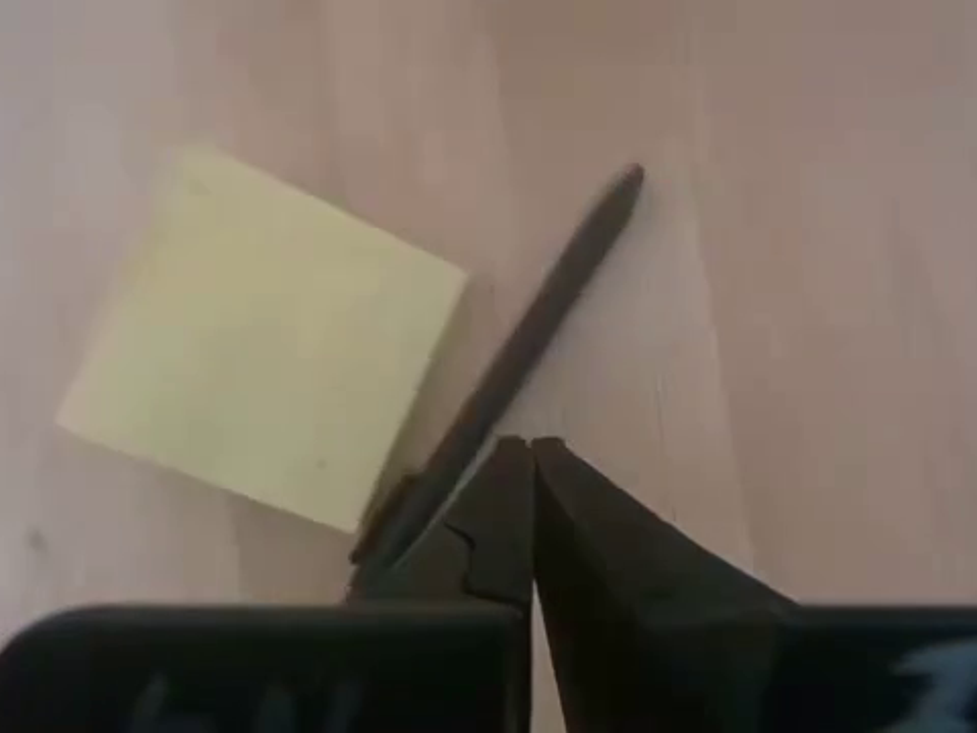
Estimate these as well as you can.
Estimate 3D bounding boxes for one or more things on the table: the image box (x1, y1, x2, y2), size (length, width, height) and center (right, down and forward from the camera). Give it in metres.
1. yellow sticky note pad: [59, 149, 464, 531]; [0.075, 0.069, 0.039]; [-0.053, -0.005, 0.170] m

